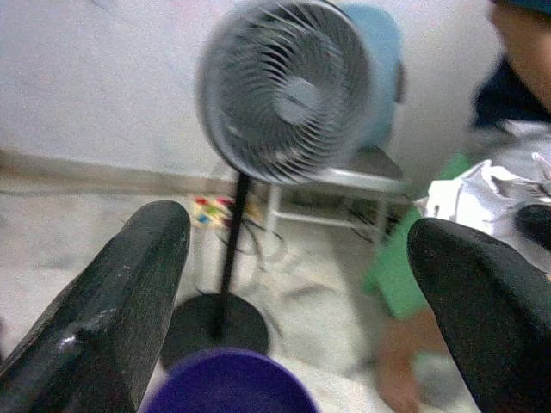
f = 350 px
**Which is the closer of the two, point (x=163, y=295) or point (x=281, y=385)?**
Point (x=163, y=295).

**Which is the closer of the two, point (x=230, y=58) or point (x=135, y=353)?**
Point (x=135, y=353).

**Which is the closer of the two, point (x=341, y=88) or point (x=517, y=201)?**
Point (x=517, y=201).

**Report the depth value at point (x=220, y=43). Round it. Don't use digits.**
Forty-three centimetres.

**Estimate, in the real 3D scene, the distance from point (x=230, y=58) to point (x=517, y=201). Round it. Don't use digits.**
Thirty-six centimetres.

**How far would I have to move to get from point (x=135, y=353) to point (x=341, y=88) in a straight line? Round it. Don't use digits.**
Fifty centimetres.

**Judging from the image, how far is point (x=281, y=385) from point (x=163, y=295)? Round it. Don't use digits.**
Fifty-seven centimetres.

